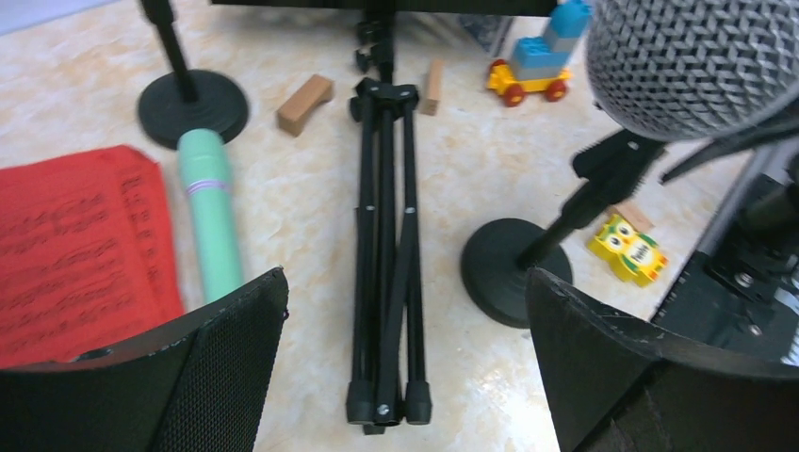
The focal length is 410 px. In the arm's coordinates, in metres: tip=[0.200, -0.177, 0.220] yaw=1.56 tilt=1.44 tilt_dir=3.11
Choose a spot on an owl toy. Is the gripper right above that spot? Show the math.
Owl toy: pixel (623, 247)
Going straight down, the gripper lands at: (378, 370)
Gap right in the image ≈ 0.247 m
Gap up in the image ≈ 0.140 m
Image right, in the arm's axes = (cos(yaw), sin(yaw)) = (cos(1.56), sin(1.56)) = (0.011, 1.000)
Image up, in the arm's axes = (-sin(yaw), cos(yaw)) = (-1.000, 0.011)
Move = gap right × image right + gap up × image up = 0.247 × (0.011, 1.000) + 0.140 × (-1.000, 0.011) = (-0.137, 0.249) m
Goal = tip + move = (0.200, -0.177) + (-0.137, 0.249) = (0.063, 0.072) m
Distance to move = √((-0.137)² + 0.249²) = 0.284 m
Lined up (within 0.02 m)? 0.284 ≥ 0.02, so no
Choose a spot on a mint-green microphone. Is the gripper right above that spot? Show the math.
Mint-green microphone: pixel (203, 165)
Going straight down, the gripper lands at: (378, 370)
Gap right in the image ≈ -0.159 m
Gap up in the image ≈ 0.173 m
Image right, in the arm's axes = (cos(yaw), sin(yaw)) = (cos(1.56), sin(1.56)) = (0.011, 1.000)
Image up, in the arm's axes = (-sin(yaw), cos(yaw)) = (-1.000, 0.011)
Move = gap right × image right + gap up × image up = -0.159 × (0.011, 1.000) + 0.173 × (-1.000, 0.011) = (-0.175, -0.157) m
Goal = tip + move = (0.200, -0.177) + (-0.175, -0.157) = (0.025, -0.334) m
Distance to move = √((-0.175)² + (-0.157)²) = 0.235 m
Lined up (within 0.02 m)? 0.235 ≥ 0.02, so no
